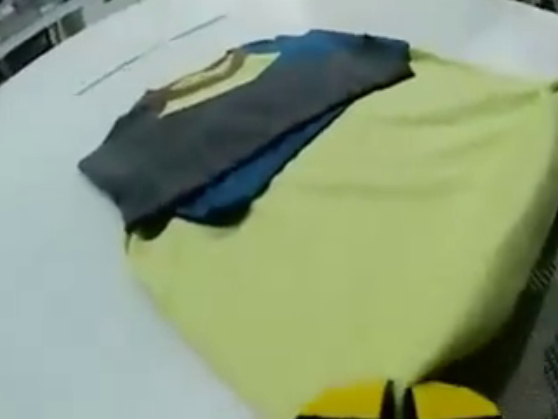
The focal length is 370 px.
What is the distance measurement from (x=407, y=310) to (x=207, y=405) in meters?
0.109

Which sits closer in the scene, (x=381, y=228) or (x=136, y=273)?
(x=381, y=228)

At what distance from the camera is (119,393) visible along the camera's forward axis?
0.174m

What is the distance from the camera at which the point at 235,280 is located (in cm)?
19.9

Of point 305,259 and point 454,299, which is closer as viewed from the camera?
point 454,299

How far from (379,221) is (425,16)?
452 mm

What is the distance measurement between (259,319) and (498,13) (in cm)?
63.9

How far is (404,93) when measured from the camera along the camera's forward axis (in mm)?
303

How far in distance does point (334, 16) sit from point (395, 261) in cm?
47.3

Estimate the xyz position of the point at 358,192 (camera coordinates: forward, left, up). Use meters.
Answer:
(0.218, -0.048, 0.011)

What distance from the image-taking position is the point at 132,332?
199 mm

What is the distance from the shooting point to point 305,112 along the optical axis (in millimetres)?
300

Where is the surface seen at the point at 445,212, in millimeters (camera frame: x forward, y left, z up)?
(179, -87, -1)

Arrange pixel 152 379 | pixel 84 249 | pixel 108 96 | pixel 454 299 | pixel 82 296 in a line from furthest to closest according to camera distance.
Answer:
pixel 108 96 > pixel 84 249 > pixel 82 296 > pixel 152 379 > pixel 454 299

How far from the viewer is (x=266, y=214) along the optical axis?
0.229 m

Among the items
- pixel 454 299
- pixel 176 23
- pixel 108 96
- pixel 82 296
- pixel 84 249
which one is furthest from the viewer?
pixel 176 23

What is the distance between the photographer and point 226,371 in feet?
0.554

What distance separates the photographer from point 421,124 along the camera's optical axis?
25.5 centimetres

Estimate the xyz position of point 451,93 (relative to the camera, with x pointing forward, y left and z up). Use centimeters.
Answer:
(28.7, -14.6, 10.6)

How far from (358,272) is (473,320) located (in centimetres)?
6.4

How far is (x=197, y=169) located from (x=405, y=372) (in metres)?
0.209

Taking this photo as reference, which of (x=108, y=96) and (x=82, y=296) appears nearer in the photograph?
(x=82, y=296)

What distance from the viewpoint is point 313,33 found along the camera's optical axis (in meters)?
0.421
